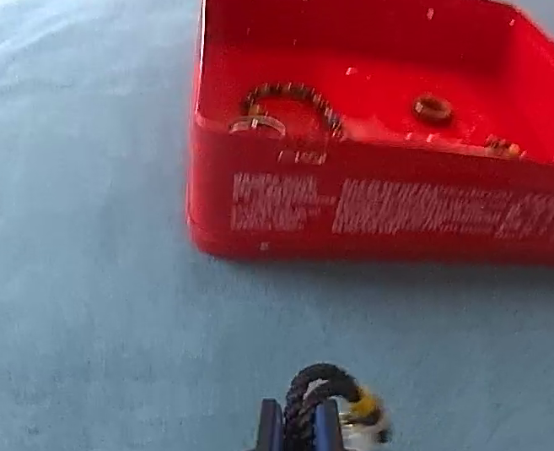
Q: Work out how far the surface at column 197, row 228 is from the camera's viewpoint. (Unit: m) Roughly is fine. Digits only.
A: 0.23
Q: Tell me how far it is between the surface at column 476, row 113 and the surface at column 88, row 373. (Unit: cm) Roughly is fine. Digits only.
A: 32
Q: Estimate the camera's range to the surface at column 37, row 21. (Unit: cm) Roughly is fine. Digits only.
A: 40
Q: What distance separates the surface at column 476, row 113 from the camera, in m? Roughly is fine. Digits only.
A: 0.36
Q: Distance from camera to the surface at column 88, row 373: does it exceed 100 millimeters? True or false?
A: true
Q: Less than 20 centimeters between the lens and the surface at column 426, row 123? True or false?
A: false
